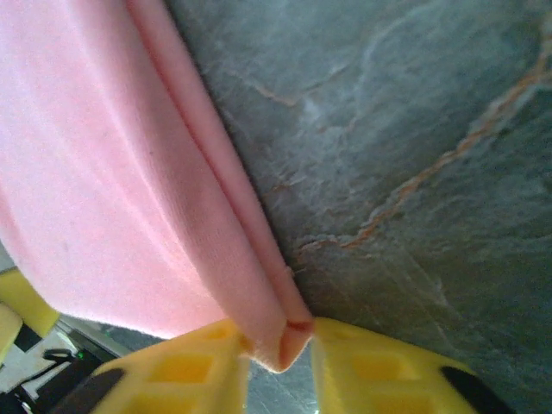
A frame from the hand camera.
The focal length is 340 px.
Please give distance of the spot at pixel (260, 338) from the spot at pixel (292, 203). Answer in centimetres.
3.3

Please give distance of the spot at pixel (135, 133) from the spot at pixel (72, 15). Answer in centimetres.
2.6

Please give distance of the spot at pixel (306, 334) from the spot at pixel (119, 379). Answer in centimetres.
4.3

